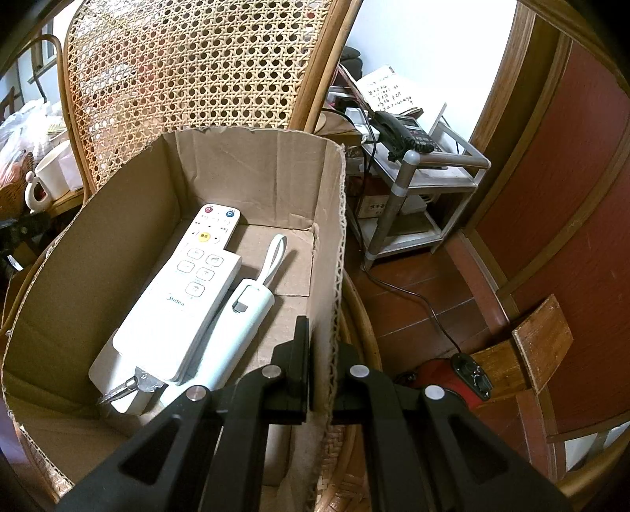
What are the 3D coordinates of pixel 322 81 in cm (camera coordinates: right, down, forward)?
(0.9, -17.6, 18.9)

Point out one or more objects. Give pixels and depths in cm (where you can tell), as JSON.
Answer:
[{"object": "telephone", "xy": [402, 132], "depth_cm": 49.8}, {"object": "cable", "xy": [430, 307]}, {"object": "cardboard box", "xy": [331, 252]}]

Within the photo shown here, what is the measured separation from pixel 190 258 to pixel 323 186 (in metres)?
0.12

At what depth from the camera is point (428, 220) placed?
81.7 centimetres

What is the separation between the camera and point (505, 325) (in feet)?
2.33

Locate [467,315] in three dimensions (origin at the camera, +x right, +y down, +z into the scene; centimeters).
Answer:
(54.6, 18.9, 72.5)

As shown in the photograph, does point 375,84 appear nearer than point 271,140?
No

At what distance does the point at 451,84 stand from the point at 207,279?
91.7cm

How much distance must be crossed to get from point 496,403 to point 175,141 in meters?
0.82

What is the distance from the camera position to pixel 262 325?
0.18 meters

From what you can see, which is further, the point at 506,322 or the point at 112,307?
the point at 506,322

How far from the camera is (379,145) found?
0.59 metres

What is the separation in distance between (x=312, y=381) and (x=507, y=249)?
982 mm

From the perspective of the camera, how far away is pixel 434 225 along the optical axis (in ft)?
2.63

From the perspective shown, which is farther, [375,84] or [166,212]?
[375,84]

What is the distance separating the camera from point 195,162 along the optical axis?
19.3 cm

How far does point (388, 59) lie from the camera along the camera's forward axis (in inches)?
30.28

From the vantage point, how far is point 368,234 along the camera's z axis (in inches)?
30.08
